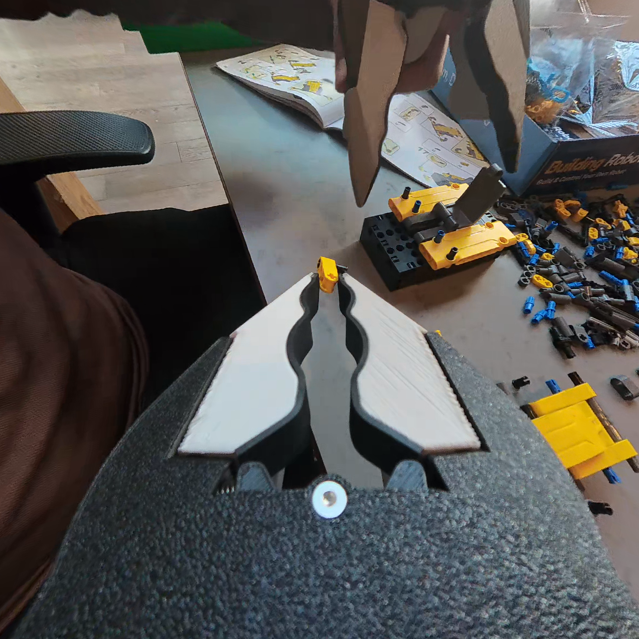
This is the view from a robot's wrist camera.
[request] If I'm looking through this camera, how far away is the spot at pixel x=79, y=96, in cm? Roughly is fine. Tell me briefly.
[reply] 154 cm or so.
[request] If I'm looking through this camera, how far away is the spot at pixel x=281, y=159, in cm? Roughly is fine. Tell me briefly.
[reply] 30 cm or so.
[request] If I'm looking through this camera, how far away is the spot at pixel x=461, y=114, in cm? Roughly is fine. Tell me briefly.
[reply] 22 cm or so.
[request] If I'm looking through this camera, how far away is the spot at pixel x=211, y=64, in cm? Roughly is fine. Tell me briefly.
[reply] 38 cm or so.
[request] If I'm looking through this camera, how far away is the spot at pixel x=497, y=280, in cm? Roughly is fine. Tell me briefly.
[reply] 24 cm or so.
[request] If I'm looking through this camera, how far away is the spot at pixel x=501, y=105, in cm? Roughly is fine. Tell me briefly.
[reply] 19 cm or so.
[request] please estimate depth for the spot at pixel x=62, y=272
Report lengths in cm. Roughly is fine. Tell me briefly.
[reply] 25 cm, roughly.
